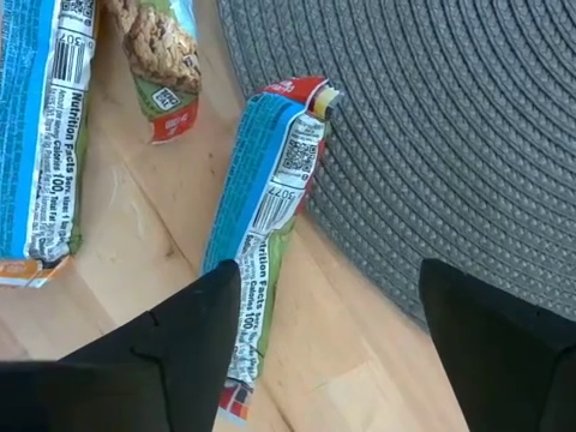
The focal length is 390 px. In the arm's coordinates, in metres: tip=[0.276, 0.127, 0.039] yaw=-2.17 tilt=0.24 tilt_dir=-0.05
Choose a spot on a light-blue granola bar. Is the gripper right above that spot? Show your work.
Light-blue granola bar: at (268, 222)
Going straight down, the gripper lands at: (345, 242)
Gap right in the picture ≈ -0.026 m
Gap up in the picture ≈ 0.012 m
Picture right, in the arm's axes = (cos(yaw), sin(yaw)) = (cos(-2.17), sin(-2.17)) = (-0.564, -0.826)
Picture up, in the arm's axes = (-sin(yaw), cos(yaw)) = (0.826, -0.564)
Move = gap right × picture right + gap up × picture up = -0.026 × (-0.564, -0.826) + 0.012 × (0.826, -0.564) = (0.025, 0.015) m
Goal = tip + move = (0.276, 0.127) + (0.025, 0.015) = (0.301, 0.142) m
Distance to move = √(0.025² + 0.015²) = 0.029 m
Lined up (within 0.02 m)? 0.029 ≥ 0.02, so no
